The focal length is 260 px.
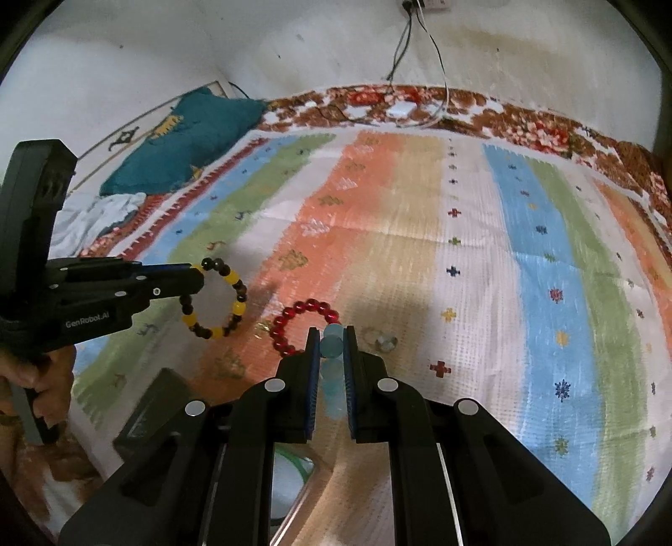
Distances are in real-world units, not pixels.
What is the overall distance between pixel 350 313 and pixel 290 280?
8.4cm

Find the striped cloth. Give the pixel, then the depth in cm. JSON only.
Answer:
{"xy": [524, 273], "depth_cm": 24.7}

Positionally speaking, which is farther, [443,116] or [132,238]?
[443,116]

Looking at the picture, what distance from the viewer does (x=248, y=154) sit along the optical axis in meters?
0.630

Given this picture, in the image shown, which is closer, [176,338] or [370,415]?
[370,415]

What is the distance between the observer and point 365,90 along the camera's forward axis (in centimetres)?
78.6

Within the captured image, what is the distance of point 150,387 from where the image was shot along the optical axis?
0.479 feet

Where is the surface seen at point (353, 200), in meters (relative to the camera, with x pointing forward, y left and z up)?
(0.394, -0.028, 0.116)

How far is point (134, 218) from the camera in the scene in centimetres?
50.4

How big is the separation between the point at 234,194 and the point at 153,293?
40.1cm

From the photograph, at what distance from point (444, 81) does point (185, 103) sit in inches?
39.67

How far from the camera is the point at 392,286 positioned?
271 mm

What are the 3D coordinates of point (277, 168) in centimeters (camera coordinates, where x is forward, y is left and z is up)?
(52.6, 12.7, 23.6)

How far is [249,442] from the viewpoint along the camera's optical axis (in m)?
0.051

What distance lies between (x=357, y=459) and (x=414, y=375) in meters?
0.086

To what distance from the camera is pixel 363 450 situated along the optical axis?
0.164 m

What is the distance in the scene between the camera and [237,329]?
0.259 meters

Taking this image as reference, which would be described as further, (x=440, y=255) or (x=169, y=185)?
(x=169, y=185)
